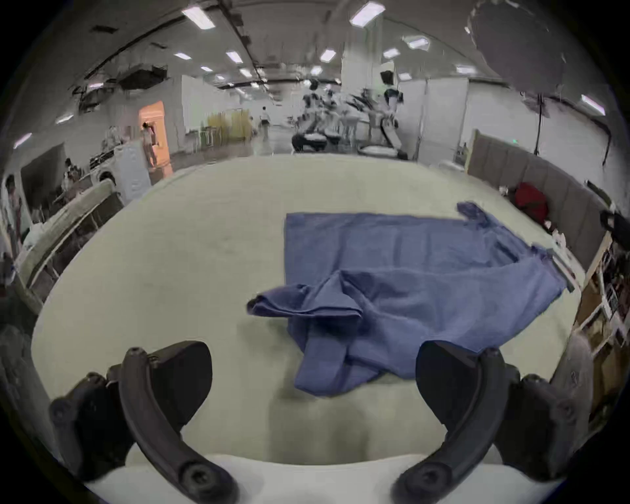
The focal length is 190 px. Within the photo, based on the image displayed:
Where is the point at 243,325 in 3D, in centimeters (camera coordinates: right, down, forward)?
(-7.2, 7.4, 17.0)

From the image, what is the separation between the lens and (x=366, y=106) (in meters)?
1.872

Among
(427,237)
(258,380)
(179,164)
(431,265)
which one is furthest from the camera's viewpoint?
(179,164)

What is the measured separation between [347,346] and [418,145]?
3.855 metres

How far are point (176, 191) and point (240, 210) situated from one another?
1.280ft

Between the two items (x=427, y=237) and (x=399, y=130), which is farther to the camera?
(x=399, y=130)

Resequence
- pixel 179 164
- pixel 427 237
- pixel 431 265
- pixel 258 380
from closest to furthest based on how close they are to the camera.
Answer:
pixel 258 380 → pixel 431 265 → pixel 427 237 → pixel 179 164

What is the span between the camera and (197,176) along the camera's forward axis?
0.653 meters

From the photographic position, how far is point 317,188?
46.2cm

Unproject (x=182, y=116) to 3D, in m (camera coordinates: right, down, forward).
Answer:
(-4.363, -4.487, 3.993)

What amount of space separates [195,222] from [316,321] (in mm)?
335

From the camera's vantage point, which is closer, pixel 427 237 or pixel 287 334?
pixel 287 334

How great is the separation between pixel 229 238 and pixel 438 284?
0.318 m

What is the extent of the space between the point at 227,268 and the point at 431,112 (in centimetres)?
375.2

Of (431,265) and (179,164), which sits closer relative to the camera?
(431,265)

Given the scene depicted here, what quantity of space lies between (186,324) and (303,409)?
14.9 cm

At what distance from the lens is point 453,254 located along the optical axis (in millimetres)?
248

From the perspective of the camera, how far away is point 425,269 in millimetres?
221

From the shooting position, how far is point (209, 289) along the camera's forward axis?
0.204m

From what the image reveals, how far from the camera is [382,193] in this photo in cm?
45.3

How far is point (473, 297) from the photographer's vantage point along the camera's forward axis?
0.182m

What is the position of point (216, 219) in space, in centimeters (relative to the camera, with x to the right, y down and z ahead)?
(-19.9, -6.7, 34.1)

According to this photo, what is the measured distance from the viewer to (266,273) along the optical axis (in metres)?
0.227
